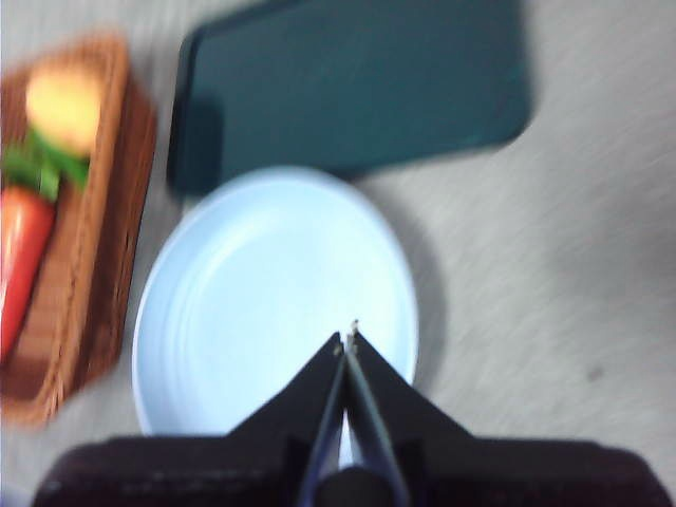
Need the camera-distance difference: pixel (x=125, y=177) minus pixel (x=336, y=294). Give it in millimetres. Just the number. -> 67
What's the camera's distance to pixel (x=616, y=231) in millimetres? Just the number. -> 231
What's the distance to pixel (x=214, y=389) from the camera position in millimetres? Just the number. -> 314
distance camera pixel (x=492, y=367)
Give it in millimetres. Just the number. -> 242
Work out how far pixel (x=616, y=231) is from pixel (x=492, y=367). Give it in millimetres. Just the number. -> 89
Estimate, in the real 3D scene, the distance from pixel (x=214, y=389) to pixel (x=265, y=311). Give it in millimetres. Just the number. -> 62
